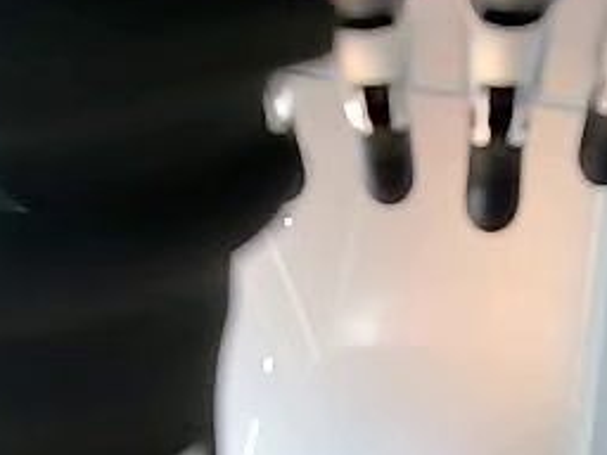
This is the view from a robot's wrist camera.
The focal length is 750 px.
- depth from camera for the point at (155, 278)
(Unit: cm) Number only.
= 6.4
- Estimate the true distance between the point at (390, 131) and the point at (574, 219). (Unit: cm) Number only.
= 47.0
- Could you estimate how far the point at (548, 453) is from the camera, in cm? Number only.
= 51.8
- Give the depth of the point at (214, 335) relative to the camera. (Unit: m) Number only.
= 0.072
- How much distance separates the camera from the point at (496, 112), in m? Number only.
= 0.162
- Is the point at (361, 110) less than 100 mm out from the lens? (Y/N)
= N
